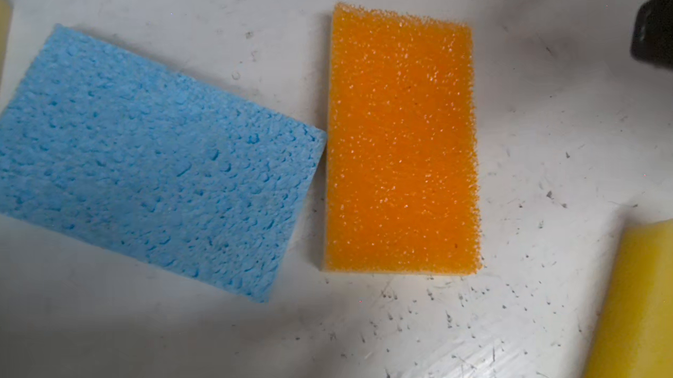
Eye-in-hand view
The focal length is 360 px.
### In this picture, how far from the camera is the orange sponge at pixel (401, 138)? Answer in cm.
16.5 cm or so.

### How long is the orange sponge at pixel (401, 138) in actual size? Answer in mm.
Roughly 117 mm.

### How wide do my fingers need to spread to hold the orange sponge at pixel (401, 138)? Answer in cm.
I'd say 7.0 cm.

